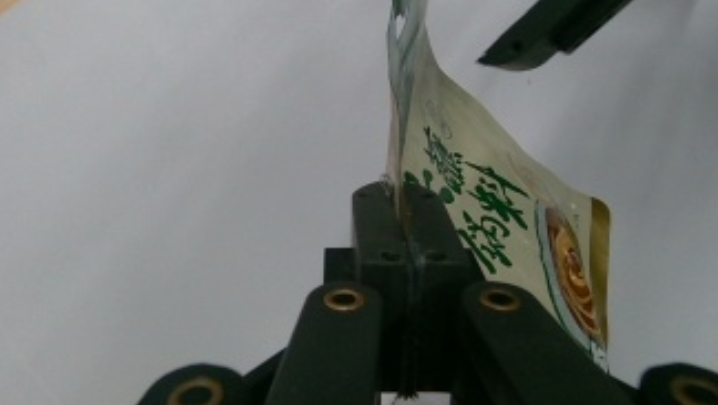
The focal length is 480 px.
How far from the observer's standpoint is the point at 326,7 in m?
0.316

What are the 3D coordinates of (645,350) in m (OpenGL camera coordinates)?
(0.119, -0.061, -0.203)

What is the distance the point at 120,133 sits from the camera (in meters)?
0.264

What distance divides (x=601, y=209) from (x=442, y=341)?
0.186m

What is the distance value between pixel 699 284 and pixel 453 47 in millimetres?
179

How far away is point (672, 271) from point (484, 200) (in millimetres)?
118

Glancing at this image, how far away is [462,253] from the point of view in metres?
0.085

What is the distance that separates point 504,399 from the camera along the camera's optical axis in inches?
2.38

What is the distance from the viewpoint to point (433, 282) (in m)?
0.081

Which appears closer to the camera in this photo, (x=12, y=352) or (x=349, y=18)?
(x=12, y=352)

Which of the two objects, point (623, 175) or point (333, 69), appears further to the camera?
point (333, 69)

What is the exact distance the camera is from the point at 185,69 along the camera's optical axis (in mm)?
288

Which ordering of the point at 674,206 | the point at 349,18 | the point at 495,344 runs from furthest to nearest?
the point at 349,18 > the point at 674,206 > the point at 495,344

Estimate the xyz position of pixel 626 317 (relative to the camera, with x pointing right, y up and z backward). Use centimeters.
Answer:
(11.4, -4.9, -21.0)

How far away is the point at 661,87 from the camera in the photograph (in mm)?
277

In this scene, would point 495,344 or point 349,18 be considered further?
point 349,18

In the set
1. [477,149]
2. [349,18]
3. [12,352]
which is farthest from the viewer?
[349,18]

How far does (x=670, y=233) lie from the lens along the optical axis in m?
0.231

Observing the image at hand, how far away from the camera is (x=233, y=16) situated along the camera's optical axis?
12.30 inches

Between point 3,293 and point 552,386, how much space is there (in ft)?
0.814

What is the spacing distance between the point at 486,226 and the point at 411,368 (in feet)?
0.281

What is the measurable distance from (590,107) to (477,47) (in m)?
0.074

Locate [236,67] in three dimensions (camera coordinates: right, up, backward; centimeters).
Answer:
(-7.5, 8.2, -28.8)
